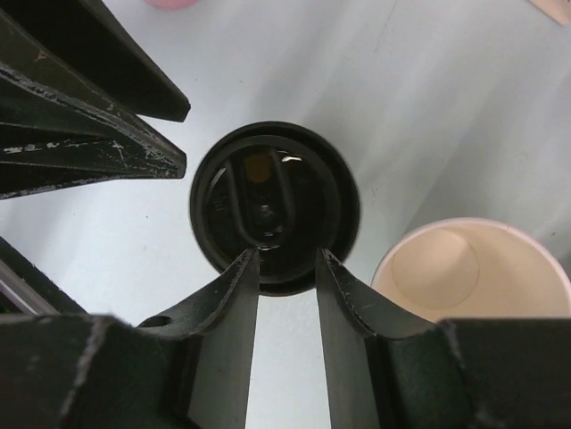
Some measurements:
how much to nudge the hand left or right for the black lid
0.6 cm to the left.
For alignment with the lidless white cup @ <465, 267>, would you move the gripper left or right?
Right.
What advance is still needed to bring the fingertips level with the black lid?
3.0 cm.
